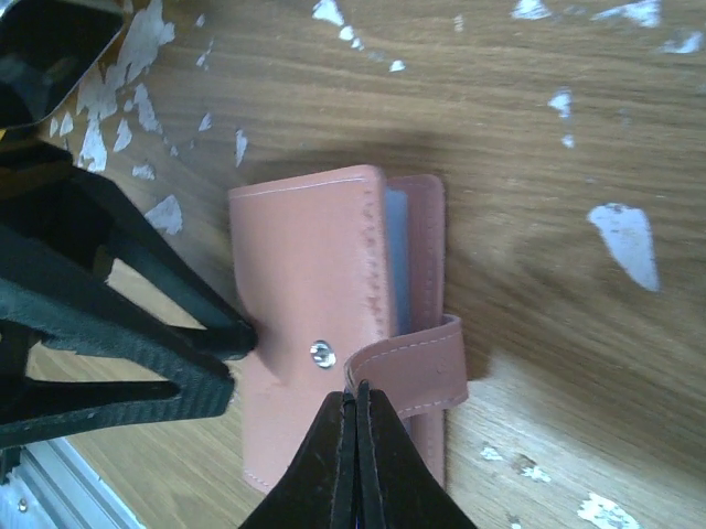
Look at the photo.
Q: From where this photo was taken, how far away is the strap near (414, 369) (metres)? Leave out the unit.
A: 0.107
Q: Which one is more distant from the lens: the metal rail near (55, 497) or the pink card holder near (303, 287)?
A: metal rail
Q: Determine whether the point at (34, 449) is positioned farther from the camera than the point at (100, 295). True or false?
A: true
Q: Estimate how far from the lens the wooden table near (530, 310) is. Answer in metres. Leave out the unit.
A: 0.114
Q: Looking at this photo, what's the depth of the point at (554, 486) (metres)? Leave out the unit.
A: 0.114
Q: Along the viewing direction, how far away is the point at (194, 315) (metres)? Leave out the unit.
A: 0.149
